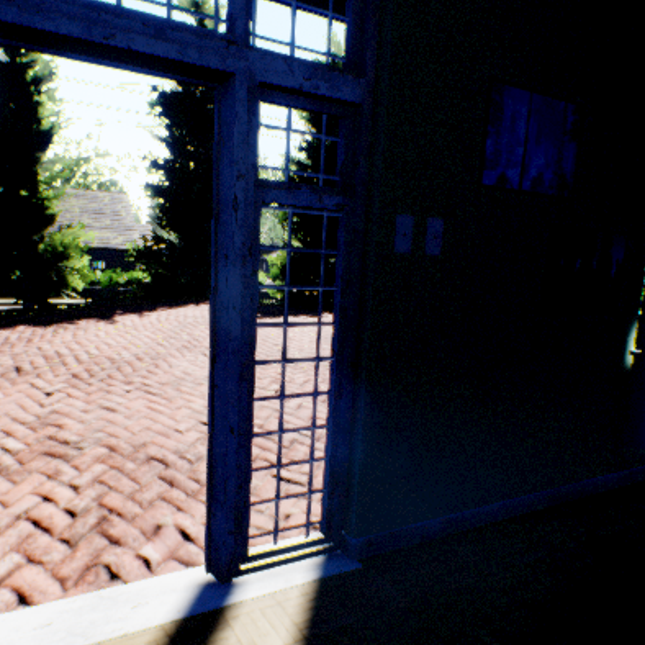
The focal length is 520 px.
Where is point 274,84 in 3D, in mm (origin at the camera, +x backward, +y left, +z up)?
(-2215, 209, 975)

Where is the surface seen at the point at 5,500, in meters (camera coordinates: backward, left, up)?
(-3.14, 2.04, -1.14)

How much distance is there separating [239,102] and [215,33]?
0.27 meters

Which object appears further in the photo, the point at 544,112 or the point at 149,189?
the point at 149,189

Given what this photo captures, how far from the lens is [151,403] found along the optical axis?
5327 mm

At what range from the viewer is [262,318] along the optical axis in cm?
1192

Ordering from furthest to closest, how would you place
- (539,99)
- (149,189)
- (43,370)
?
(149,189)
(43,370)
(539,99)

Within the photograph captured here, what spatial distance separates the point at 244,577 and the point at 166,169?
59.4 feet

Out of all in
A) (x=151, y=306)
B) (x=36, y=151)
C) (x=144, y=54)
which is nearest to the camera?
(x=144, y=54)

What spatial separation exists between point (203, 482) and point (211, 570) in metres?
1.26

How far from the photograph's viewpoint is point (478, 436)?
304 cm

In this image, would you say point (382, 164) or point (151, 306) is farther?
point (151, 306)

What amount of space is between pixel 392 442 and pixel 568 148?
1.93m

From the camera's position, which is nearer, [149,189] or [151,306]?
[151,306]

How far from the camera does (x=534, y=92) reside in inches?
115

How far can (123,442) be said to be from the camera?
422 centimetres

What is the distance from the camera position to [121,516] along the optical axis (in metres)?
3.07

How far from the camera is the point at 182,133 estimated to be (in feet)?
60.0

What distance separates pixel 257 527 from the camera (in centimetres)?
307

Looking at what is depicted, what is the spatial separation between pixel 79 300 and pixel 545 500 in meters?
32.8

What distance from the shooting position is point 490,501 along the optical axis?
10.4 feet

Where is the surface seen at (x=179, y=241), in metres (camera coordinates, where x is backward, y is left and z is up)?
(-17.92, 5.00, 2.75)

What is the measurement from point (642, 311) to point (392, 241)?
220 cm
